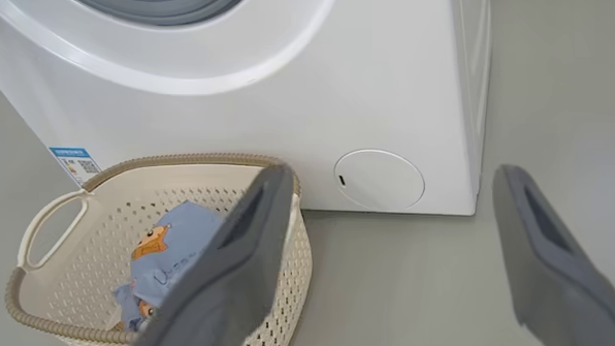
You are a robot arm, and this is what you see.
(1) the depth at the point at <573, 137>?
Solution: ~66.4 cm
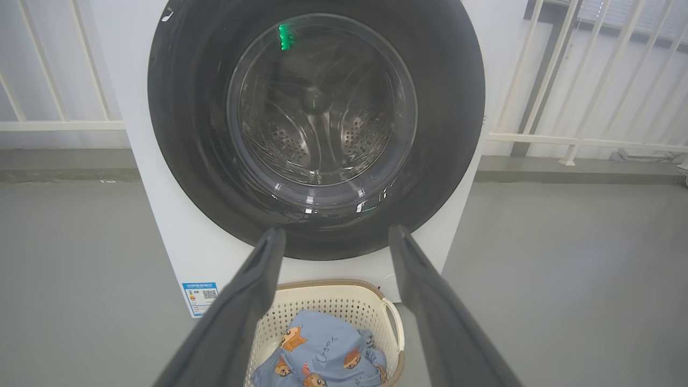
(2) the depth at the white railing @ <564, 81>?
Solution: ~129.5 cm
